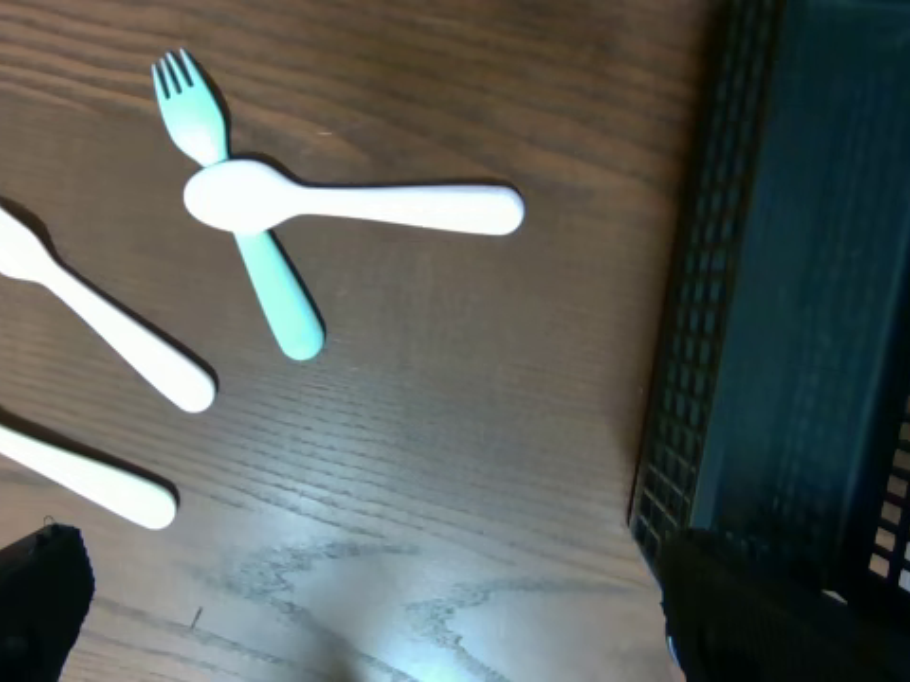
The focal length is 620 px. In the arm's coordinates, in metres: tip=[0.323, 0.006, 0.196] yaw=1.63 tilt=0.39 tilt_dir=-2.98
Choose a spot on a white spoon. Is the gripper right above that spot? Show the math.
White spoon: pixel (241, 197)
Going straight down, the gripper lands at: (383, 383)
Gap right in the picture ≈ -0.068 m
Gap up in the picture ≈ 0.088 m
Picture right, in the arm's axes = (cos(yaw), sin(yaw)) = (cos(1.63), sin(1.63)) = (-0.059, 0.998)
Picture up, in the arm's axes = (-sin(yaw), cos(yaw)) = (-0.998, -0.059)
Move = gap right × picture right + gap up × picture up = -0.068 × (-0.059, 0.998) + 0.088 × (-0.998, -0.059) = (-0.084, -0.073) m
Target = tip + move = (0.323, 0.006) + (-0.084, -0.073) = (0.239, -0.067) m
Distance to move = √((-0.084)² + (-0.073)²) = 0.111 m
Lined up (within 0.02 m)? 0.111 ≥ 0.02, so no
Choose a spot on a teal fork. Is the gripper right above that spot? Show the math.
Teal fork: pixel (192, 112)
Going straight down, the gripper lands at: (383, 383)
Gap right in the picture ≈ -0.092 m
Gap up in the picture ≈ 0.127 m
Picture right, in the arm's axes = (cos(yaw), sin(yaw)) = (cos(1.63), sin(1.63)) = (-0.059, 0.998)
Picture up, in the arm's axes = (-sin(yaw), cos(yaw)) = (-0.998, -0.059)
Move = gap right × picture right + gap up × picture up = -0.092 × (-0.059, 0.998) + 0.127 × (-0.998, -0.059) = (-0.121, -0.099) m
Target = tip + move = (0.323, 0.006) + (-0.121, -0.099) = (0.202, -0.093) m
Distance to move = √((-0.121)² + (-0.099)²) = 0.156 m
Lined up (within 0.02 m)? 0.156 ≥ 0.02, so no
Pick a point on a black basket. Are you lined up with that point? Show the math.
Black basket: pixel (806, 425)
Going straight down, the gripper lands at: (383, 383)
Gap right in the picture ≈ 0.197 m
Gap up in the picture ≈ -0.016 m
Picture right, in the arm's axes = (cos(yaw), sin(yaw)) = (cos(1.63), sin(1.63)) = (-0.059, 0.998)
Picture up, in the arm's axes = (-sin(yaw), cos(yaw)) = (-0.998, -0.059)
Move = gap right × picture right + gap up × picture up = 0.197 × (-0.059, 0.998) + (-0.016) × (-0.998, -0.059) = (0.004, 0.198) m
Target = tip + move = (0.323, 0.006) + (0.004, 0.198) = (0.327, 0.204) m
Distance to move = √(0.004² + 0.198²) = 0.198 m
Lined up (within 0.02 m)? 0.198 ≥ 0.02, so no
